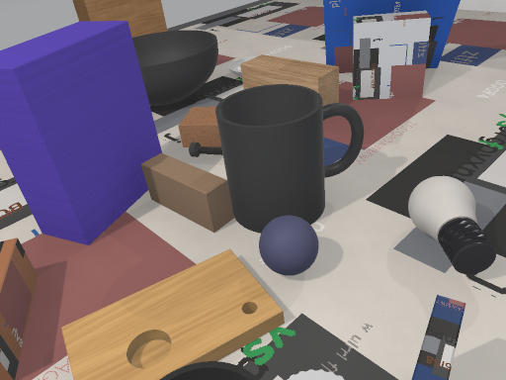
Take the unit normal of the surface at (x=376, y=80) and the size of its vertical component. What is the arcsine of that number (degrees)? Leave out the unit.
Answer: 0
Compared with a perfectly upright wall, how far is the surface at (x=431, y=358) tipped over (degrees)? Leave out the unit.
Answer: 90
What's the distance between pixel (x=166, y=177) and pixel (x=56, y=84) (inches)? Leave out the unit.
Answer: 4.1
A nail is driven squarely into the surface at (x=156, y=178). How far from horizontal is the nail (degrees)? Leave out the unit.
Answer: 0
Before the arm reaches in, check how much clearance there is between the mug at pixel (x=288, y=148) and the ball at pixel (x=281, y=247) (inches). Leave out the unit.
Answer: 0.6
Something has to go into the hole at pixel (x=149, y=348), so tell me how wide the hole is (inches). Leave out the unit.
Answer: 1.0
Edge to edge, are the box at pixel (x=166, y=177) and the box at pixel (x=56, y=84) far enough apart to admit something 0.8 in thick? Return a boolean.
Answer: False
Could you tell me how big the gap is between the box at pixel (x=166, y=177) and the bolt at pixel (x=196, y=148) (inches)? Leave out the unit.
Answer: 2.1
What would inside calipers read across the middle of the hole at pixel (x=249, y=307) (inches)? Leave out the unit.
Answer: 0.4
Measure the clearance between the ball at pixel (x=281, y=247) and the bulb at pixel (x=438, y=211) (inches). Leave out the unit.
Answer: 2.7
